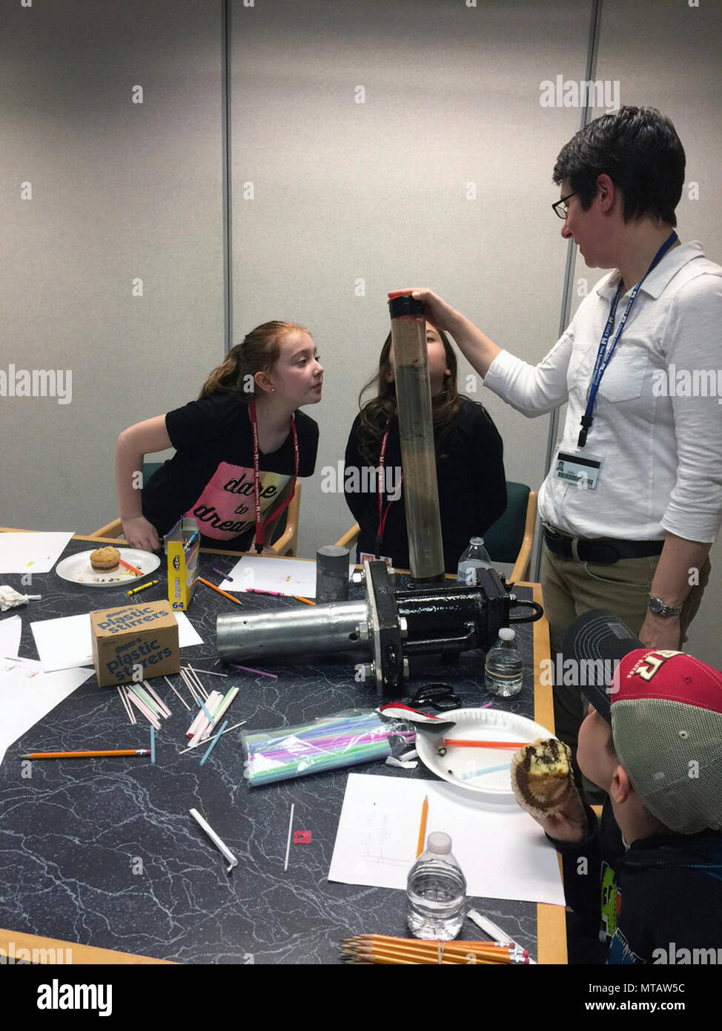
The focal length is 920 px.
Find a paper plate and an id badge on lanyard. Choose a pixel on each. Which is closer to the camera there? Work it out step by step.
Paper plate: pixel (479, 758), depth: about 133.6 cm
Id badge on lanyard: pixel (605, 335), depth: about 173.3 cm
Depths: 133.6 < 173.3
Closer: paper plate
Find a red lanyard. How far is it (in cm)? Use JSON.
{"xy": [258, 480], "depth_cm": 218.1}
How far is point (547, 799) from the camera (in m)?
1.174
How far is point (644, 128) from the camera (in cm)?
156.6
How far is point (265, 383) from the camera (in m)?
2.155
